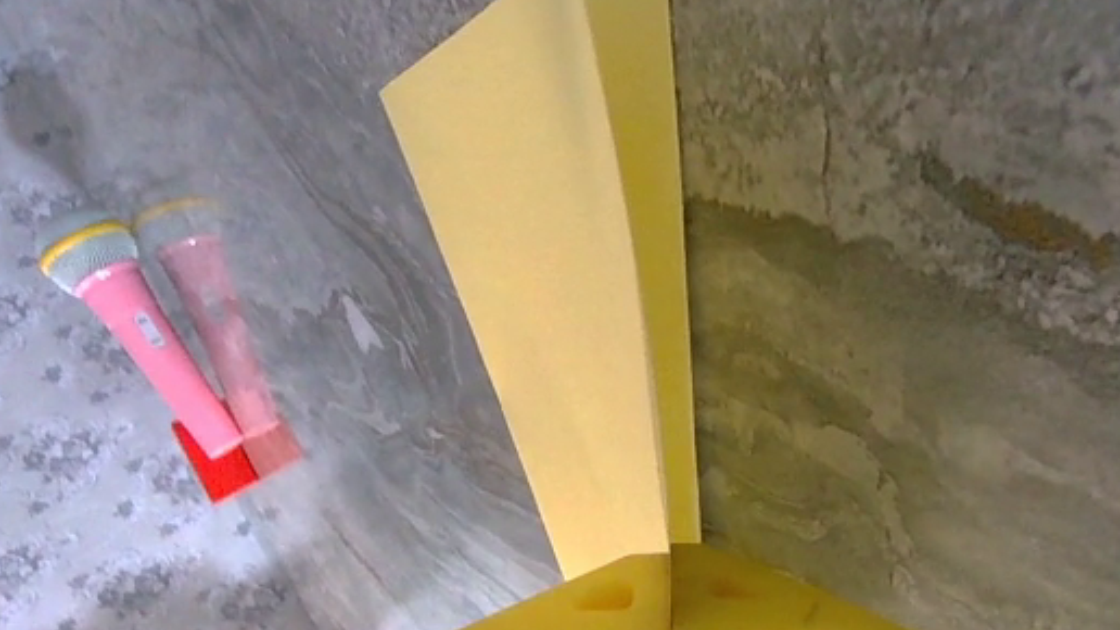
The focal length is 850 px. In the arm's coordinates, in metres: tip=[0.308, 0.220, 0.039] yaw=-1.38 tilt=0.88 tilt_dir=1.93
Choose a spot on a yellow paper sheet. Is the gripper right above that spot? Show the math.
Yellow paper sheet: at (535, 124)
Going straight down, the gripper lands at: (813, 487)
Gap right in the image ≈ -0.050 m
Gap up in the image ≈ 0.034 m
Image right, in the arm's axes = (cos(yaw), sin(yaw)) = (cos(-1.38), sin(-1.38)) = (0.190, -0.982)
Image up, in the arm's axes = (-sin(yaw), cos(yaw)) = (0.982, 0.190)
Move = gap right · image right + gap up · image up = -0.050 · (0.190, -0.982) + 0.034 · (0.982, 0.190) = (0.024, 0.056) m
New position = tip + move = (0.308, 0.220) + (0.024, 0.056) = (0.332, 0.276) m
Distance to move = √(0.024² + 0.056²) = 0.061 m
Lined up (within 0.02 m)? 0.061 ≥ 0.02, so no
